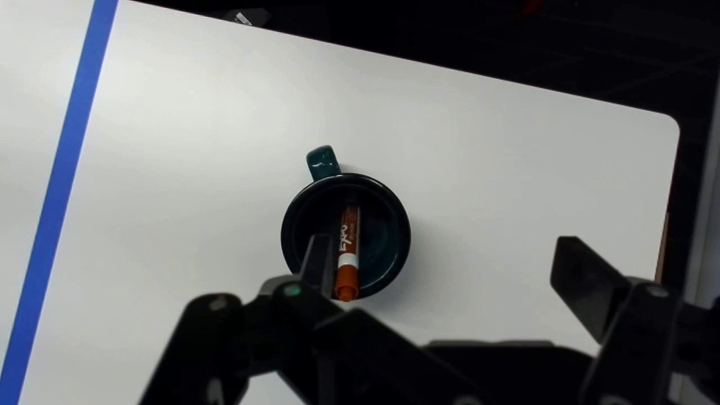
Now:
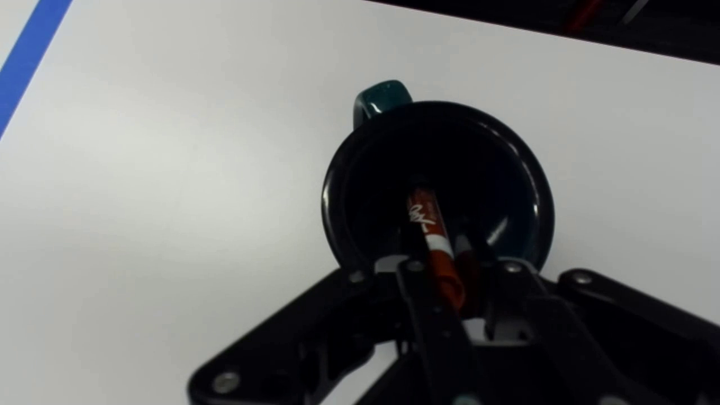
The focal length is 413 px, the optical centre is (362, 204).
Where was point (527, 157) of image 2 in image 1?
[400, 210]
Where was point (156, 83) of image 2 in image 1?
[177, 116]
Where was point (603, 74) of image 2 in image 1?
[500, 107]
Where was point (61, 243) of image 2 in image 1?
[131, 229]
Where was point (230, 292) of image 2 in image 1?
[237, 261]
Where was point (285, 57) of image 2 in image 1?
[266, 94]
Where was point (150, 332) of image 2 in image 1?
[192, 284]
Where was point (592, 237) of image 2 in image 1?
[469, 229]
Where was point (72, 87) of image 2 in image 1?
[119, 119]
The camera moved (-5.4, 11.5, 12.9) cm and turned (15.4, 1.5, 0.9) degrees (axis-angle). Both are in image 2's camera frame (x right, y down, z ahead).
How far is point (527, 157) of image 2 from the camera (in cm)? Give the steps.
Match in image 1: (400, 210)
Lens distortion: small
With the camera's turn undone = (400, 210) rotated by (-15.4, -1.5, -0.9) degrees = (391, 324)
Shift in y = 324 − 157 = 167 px
Pixels from centre = 324 − 204 = 120 px
Depth = (focal length × move down − pixels from centre × move ahead) ÷ shift = (413 × 11.5 − 120 × 12.9) ÷ 167 = (4749.5 − 1548) ÷ 167 = 3201.5 ÷ 167 = 19.2 cm
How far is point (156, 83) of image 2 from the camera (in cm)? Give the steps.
Match in image 1: (177, 116)
Lens distortion: small
With the camera's turn undone = (177, 116) rotated by (-15.4, -1.5, -0.9) degrees = (167, 231)
Shift in y = 231 − 83 = 148 px
Pixels from centre = 231 − 204 = 27 px
Depth = (focal length × move down − pixels from centre × move ahead) ÷ shift = (413 × 11.5 − 27 × 12.9) ÷ 148 = (4749.5 − 348.3) ÷ 148 = 4401.2 ÷ 148 = 29.7 cm
